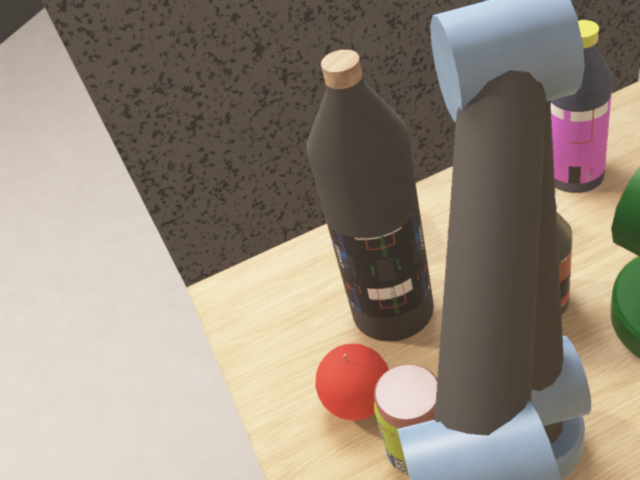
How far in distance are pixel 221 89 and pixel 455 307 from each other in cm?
64.2

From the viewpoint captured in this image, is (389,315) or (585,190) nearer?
(389,315)

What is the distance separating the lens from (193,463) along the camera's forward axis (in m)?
1.745

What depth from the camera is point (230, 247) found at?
1.137 meters

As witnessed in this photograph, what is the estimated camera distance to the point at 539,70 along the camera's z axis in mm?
416

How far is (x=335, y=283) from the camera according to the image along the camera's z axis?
0.850 m

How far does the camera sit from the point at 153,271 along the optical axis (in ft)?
7.261

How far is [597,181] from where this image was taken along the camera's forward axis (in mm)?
865

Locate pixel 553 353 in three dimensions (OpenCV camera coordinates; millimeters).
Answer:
(173, 84, 560)

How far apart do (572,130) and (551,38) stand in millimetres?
424

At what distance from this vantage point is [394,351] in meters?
0.770

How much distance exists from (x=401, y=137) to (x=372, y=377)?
219 millimetres

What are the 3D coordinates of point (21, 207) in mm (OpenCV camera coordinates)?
(-1009, -110, 2559)

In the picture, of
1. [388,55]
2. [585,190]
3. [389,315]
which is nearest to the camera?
[389,315]

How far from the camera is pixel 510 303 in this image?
0.391 metres

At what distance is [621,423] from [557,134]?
0.319m

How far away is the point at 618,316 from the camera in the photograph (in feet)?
2.324

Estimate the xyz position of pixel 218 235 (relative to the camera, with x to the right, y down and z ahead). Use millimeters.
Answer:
(-149, -7, 1113)

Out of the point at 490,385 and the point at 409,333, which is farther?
the point at 409,333

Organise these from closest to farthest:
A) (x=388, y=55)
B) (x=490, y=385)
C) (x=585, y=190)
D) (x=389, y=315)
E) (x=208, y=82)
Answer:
(x=490, y=385)
(x=389, y=315)
(x=585, y=190)
(x=208, y=82)
(x=388, y=55)

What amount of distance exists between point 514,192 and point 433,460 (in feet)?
0.476

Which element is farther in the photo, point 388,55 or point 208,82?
point 388,55

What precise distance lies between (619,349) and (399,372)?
0.234 metres
